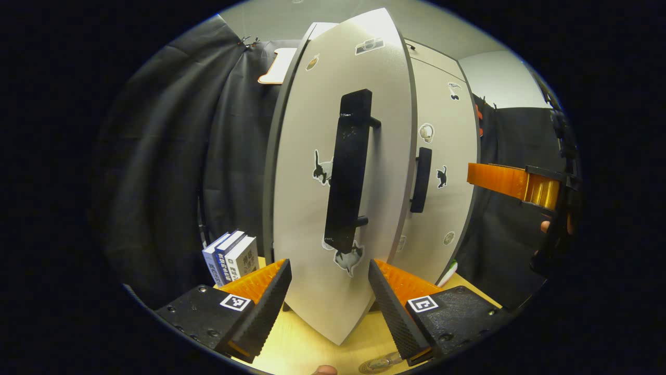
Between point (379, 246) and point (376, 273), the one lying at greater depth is point (379, 246).
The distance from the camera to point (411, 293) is 7.8 centimeters.
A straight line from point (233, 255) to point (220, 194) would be 35.4 centimeters long.
